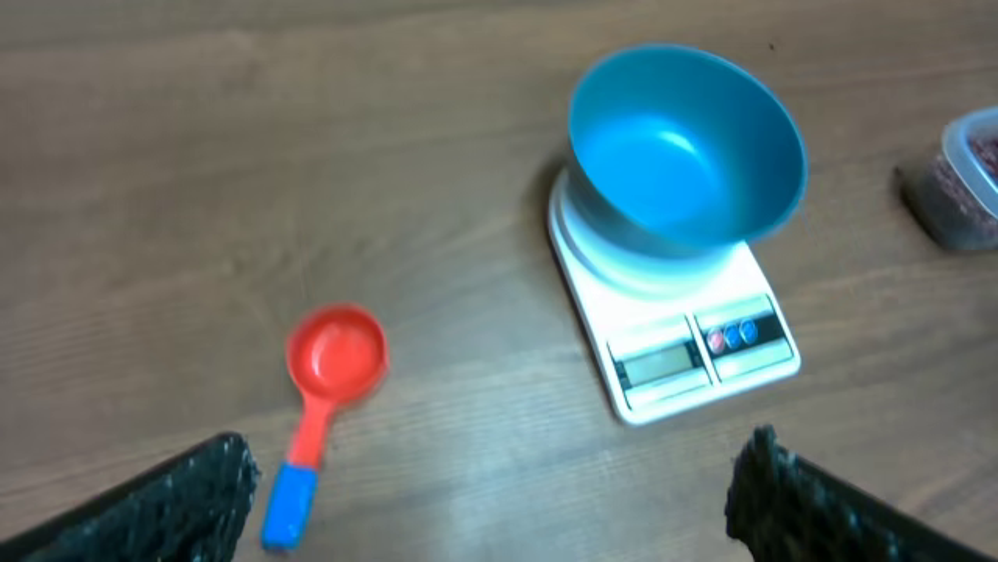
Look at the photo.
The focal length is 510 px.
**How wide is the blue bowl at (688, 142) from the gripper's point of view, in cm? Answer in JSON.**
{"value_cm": 15.9}

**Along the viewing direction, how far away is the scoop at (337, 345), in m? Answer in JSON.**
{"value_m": 0.347}

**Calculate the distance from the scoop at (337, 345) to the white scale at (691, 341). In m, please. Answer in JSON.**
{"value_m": 0.252}

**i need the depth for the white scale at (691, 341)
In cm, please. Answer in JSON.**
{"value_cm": 37.0}

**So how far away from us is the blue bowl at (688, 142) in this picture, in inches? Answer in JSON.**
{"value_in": 16.2}

